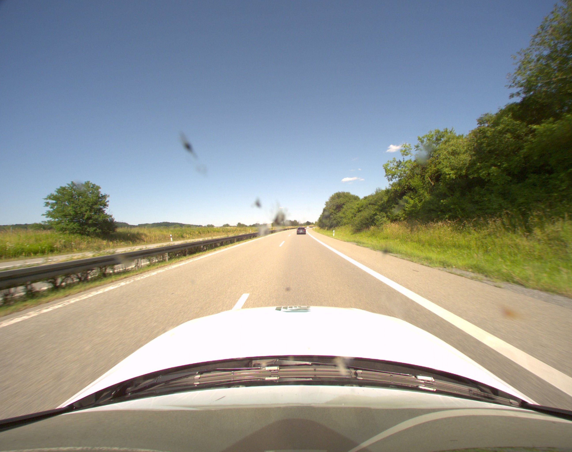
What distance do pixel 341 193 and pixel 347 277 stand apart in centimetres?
6339

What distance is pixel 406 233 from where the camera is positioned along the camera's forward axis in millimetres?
17559

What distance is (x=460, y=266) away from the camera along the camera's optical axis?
7774 mm

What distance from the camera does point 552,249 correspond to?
780 cm

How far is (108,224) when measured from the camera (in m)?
26.4

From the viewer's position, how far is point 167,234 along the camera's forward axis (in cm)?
3945

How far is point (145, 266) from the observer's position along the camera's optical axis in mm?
9198

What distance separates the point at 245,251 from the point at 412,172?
17.7 meters

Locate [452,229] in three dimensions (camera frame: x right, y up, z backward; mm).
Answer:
(10024, -277, -13233)

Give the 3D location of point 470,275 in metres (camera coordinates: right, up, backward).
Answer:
(5.27, -1.45, -6.25)

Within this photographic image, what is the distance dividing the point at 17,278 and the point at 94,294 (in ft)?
4.30

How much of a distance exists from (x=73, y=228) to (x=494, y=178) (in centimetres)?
3732

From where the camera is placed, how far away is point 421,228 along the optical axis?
16.0 metres

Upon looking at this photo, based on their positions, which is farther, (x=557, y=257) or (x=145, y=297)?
(x=557, y=257)

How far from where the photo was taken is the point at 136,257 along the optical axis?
304 inches

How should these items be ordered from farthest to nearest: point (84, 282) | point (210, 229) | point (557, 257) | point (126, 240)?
point (210, 229) > point (126, 240) > point (557, 257) > point (84, 282)

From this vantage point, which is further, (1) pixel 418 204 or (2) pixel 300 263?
(1) pixel 418 204

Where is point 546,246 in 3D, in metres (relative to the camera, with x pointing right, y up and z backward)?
(9.45, -0.81, -7.90)

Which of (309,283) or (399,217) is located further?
(399,217)

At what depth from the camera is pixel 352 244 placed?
17.9 meters

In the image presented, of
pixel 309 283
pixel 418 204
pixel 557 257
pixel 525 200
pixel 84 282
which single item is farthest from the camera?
pixel 418 204

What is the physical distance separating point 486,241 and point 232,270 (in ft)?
38.9

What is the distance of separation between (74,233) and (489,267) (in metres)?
35.9
